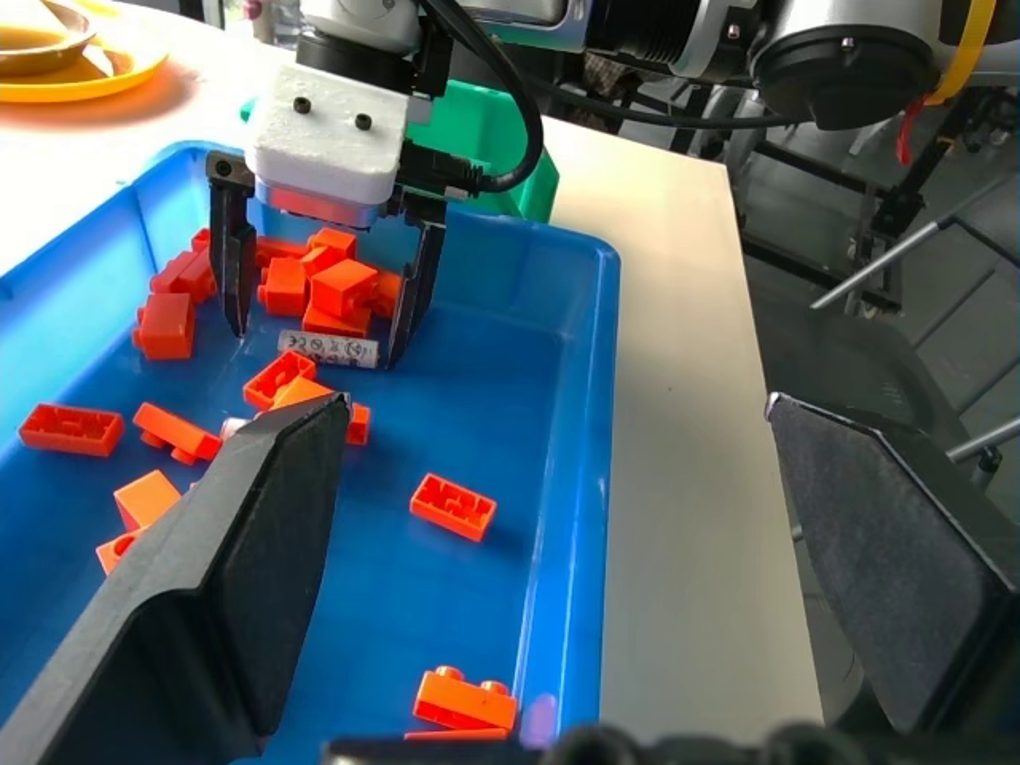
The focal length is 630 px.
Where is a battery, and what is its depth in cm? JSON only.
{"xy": [327, 346], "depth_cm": 29.6}
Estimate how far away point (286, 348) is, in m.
0.293
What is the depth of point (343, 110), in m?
0.201
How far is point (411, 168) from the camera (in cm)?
24.2
